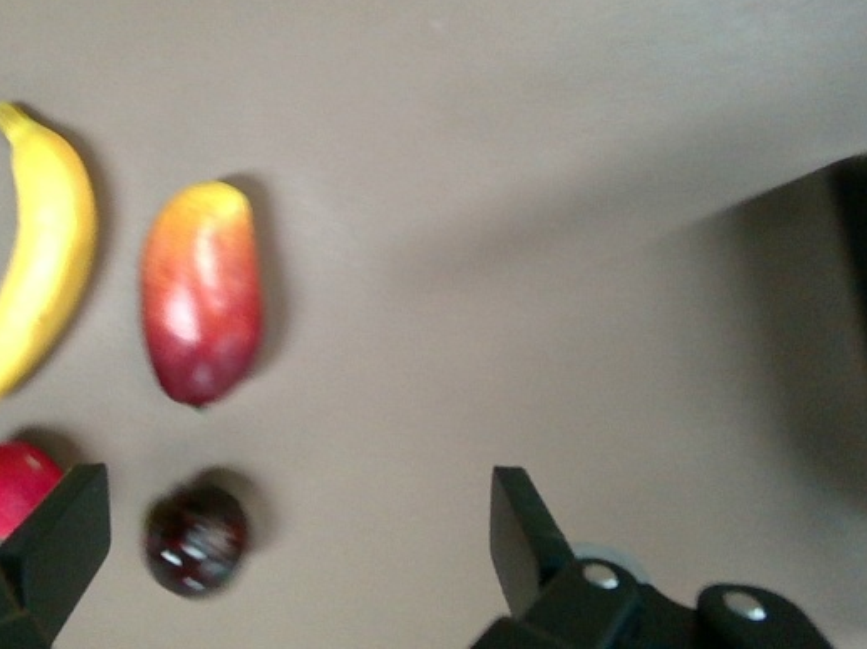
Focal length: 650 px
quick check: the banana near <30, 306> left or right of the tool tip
left
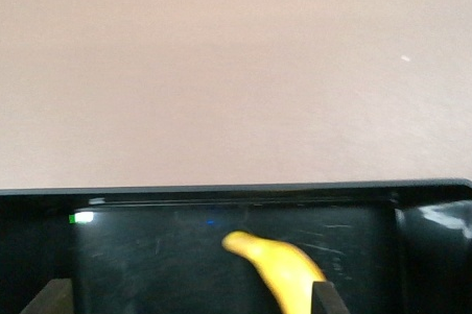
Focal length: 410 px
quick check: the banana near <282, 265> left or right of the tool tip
right
